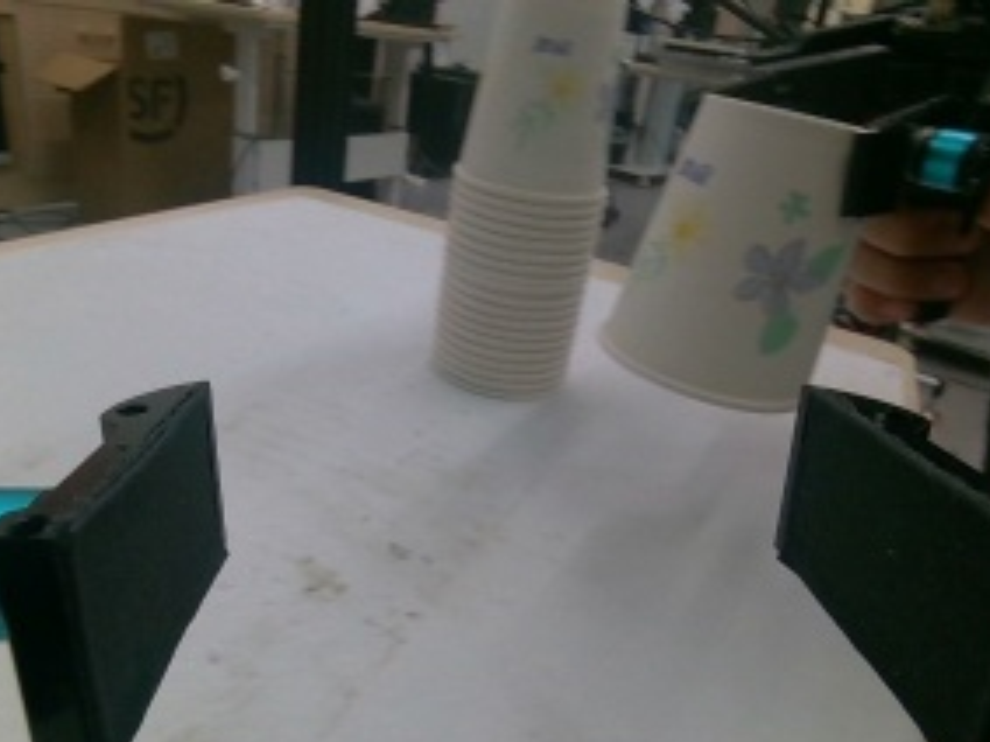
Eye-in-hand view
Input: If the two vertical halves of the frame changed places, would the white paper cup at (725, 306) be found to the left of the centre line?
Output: Yes.
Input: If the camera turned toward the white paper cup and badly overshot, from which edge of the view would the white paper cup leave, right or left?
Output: Left.
